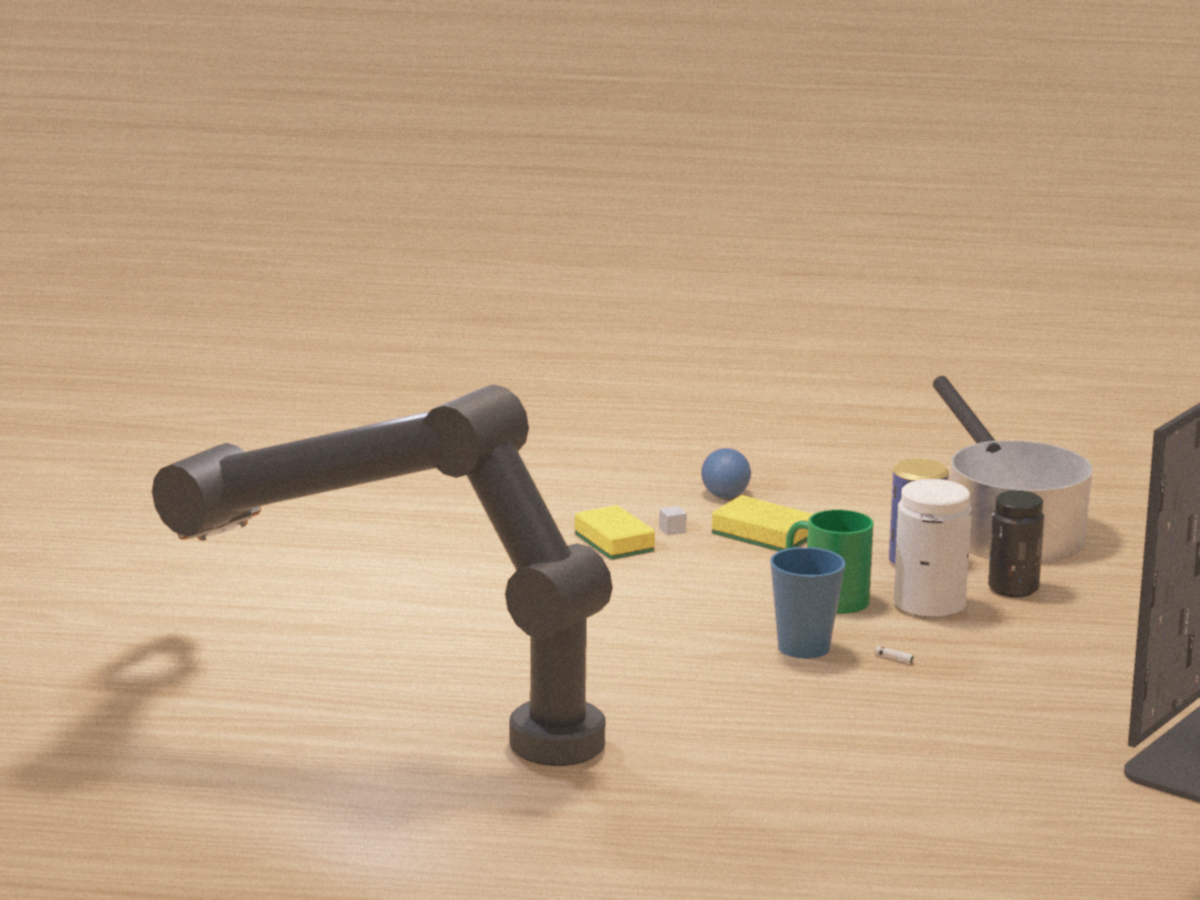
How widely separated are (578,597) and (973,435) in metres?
0.89

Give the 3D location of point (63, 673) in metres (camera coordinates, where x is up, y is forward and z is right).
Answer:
(-0.243, 3.354, -0.583)

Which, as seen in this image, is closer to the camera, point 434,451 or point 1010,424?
point 434,451

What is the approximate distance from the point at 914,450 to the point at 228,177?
1.64m

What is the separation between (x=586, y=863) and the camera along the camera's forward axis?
9.735 ft

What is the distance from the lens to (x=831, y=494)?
388.8 cm

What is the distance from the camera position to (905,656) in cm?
340.7

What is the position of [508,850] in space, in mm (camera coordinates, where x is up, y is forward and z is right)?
(-388, 2990, -89)

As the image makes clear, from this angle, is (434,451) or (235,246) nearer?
(434,451)

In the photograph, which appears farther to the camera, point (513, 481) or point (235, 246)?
point (235, 246)

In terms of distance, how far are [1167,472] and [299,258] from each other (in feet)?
7.20

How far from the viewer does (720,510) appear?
12.309 ft

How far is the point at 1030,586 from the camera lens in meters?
3.58

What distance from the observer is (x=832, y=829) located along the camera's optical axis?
3.04 m

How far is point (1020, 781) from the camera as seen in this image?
3145mm

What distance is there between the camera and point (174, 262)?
15.640 feet

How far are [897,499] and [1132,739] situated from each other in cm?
73.8
